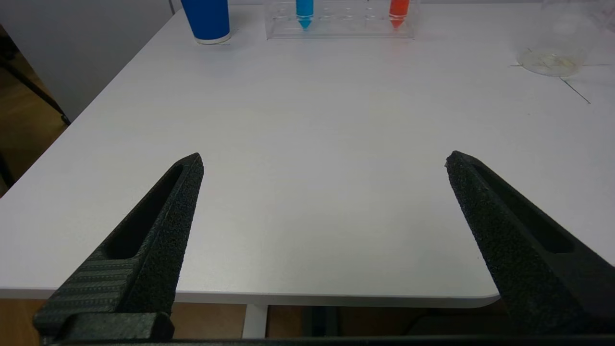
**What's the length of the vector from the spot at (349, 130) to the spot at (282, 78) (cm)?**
I get 14 centimetres.

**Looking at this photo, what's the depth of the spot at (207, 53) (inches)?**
Close to 19 inches.

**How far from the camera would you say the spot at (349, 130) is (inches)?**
13 inches, roughly.

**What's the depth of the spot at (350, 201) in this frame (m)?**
0.26 metres or so.

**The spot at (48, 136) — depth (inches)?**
Roughly 68 inches.

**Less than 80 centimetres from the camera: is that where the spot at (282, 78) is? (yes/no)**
yes

